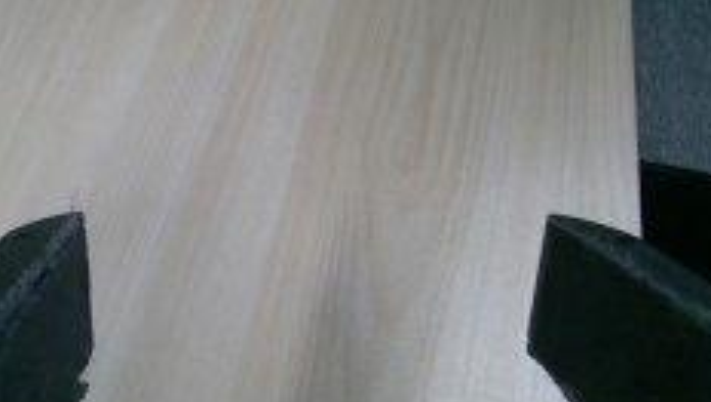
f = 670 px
The surface at <706, 145> sits 43 in from the camera.
Of the surface at <543, 41> and the surface at <50, 305>, the one nearer the lens is the surface at <50, 305>.
distance from the surface at <455, 289> to the surface at <706, 145> is roughly 40 in
The image puts the surface at <142, 305> at a depth of 7 in.
The 3D distance between the surface at <216, 250> and the surface at <50, 305> comes to 4 in.
